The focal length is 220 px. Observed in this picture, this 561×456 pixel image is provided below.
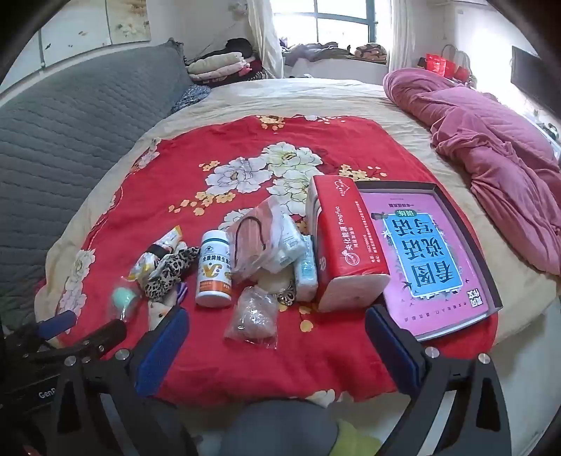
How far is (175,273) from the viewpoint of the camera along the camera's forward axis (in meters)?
0.269

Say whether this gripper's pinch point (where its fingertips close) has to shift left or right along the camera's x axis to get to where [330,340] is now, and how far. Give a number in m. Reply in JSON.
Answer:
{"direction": "right", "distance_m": 0.060}

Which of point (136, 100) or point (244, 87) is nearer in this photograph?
point (136, 100)

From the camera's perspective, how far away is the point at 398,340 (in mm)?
77

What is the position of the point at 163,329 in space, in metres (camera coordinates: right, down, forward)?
(-0.055, 0.040, 0.087)

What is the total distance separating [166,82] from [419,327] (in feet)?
5.716

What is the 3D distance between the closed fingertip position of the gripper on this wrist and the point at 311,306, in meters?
0.154

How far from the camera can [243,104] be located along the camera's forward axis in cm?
91.1

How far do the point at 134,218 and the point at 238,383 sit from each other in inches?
16.46

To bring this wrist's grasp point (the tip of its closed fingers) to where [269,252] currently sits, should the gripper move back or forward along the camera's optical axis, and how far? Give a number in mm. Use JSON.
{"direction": "forward", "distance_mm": 116}

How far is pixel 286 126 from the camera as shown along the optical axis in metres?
0.620

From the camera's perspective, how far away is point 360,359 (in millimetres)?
216

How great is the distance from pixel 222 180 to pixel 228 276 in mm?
281

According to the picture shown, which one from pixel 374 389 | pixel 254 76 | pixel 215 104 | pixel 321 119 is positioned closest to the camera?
pixel 374 389

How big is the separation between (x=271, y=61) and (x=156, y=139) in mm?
1983

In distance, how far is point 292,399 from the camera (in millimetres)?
202

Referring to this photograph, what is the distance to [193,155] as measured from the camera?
57.1 cm

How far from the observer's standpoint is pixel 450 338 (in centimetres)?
21.3

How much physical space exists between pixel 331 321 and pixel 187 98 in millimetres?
1622

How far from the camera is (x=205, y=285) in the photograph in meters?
0.262

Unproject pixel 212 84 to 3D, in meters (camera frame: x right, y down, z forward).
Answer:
(-0.580, -1.413, 1.436)

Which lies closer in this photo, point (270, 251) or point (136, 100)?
point (270, 251)

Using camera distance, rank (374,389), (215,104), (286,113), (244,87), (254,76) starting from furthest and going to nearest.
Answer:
(254,76) > (244,87) > (215,104) > (286,113) > (374,389)

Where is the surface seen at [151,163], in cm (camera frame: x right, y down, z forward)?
(-41.9, -27.2, 58.8)

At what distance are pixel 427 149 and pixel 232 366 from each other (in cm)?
81.4

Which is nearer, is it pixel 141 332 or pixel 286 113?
pixel 141 332

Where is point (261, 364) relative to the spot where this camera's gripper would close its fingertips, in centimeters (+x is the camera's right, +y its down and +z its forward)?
(-2.0, 9.8, 8.8)
